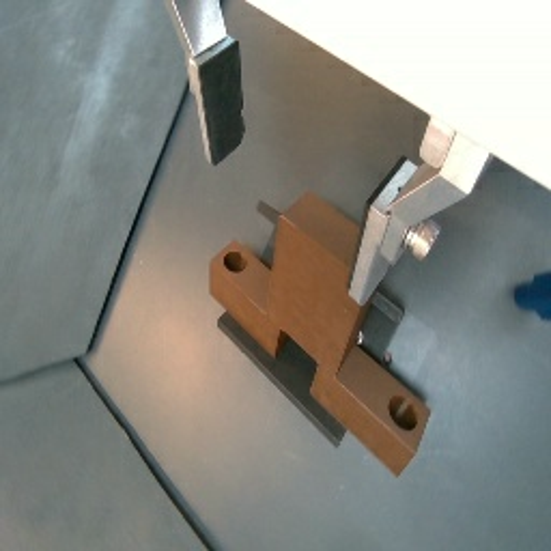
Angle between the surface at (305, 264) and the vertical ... 50 degrees
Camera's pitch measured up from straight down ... 22 degrees
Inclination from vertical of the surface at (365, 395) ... 41 degrees
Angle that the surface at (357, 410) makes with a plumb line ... 51 degrees
